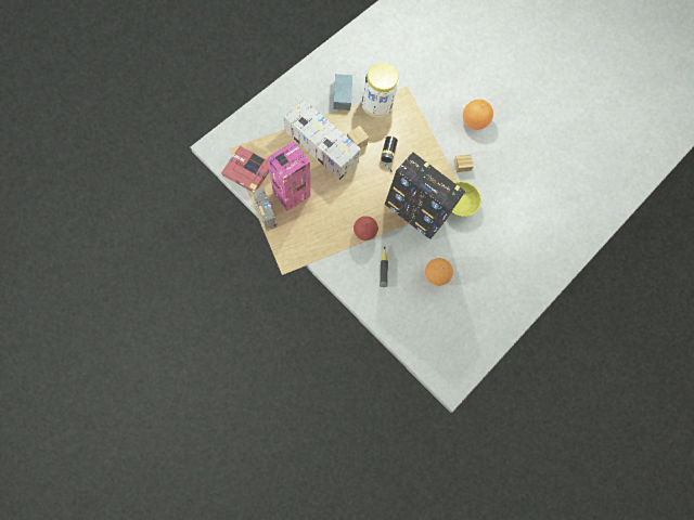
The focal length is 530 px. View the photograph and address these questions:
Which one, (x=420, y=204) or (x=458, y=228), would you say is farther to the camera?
(x=458, y=228)

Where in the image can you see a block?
[343,92]

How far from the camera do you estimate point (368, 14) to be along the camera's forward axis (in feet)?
4.99

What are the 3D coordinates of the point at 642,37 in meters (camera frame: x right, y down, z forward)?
(0.863, -0.651, 1.560)

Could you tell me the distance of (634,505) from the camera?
5.900 feet

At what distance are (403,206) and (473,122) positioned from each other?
313 millimetres

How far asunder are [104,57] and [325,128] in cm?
133.1

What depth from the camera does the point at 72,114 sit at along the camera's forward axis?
2.07 metres

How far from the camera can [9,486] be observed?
5.548 feet

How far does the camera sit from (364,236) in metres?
1.28

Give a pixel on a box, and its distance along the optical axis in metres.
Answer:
(321,139), 1.316 metres

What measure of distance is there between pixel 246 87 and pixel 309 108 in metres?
0.93

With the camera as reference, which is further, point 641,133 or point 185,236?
point 185,236

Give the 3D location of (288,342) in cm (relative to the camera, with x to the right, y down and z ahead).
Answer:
(-20.4, 29.1, 187.6)

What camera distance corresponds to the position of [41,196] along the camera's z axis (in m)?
1.97

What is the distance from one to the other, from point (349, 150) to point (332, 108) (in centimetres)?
18.1

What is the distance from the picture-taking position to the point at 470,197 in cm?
137.0

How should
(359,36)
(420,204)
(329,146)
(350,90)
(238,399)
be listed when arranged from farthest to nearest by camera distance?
(238,399) > (359,36) > (350,90) > (329,146) > (420,204)

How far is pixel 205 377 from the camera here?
1.82 m
